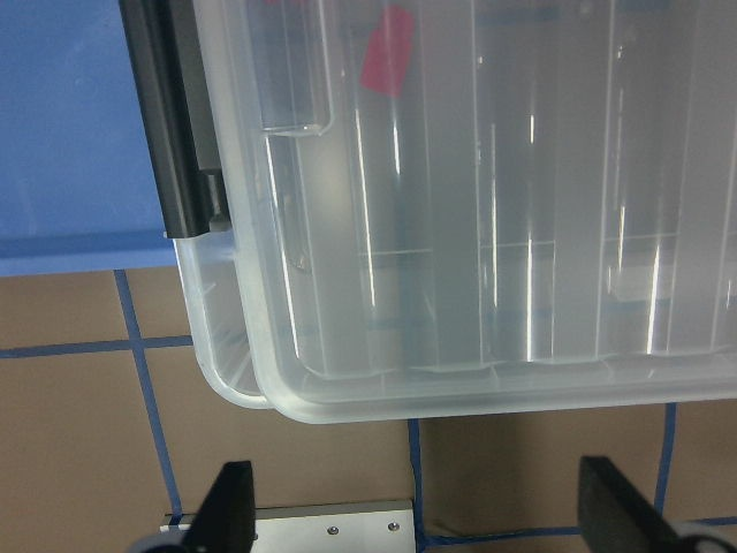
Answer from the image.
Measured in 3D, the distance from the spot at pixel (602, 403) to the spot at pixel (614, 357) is 26 mm.
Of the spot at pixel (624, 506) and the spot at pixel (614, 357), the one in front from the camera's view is the spot at pixel (624, 506).
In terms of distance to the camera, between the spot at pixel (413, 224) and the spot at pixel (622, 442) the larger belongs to the spot at pixel (622, 442).
